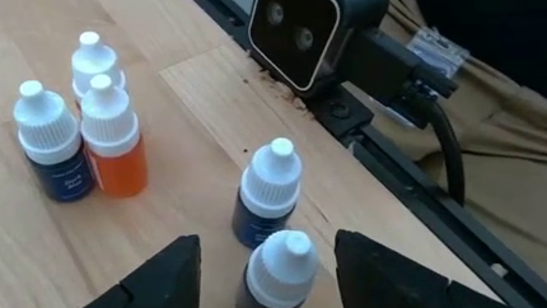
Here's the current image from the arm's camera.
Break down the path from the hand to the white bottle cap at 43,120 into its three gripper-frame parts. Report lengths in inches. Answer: Left 2.4 inches / up 1.2 inches / forward 0.7 inches.
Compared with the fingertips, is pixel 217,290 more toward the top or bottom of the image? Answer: Bottom.
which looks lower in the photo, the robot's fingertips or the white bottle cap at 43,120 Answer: The robot's fingertips.
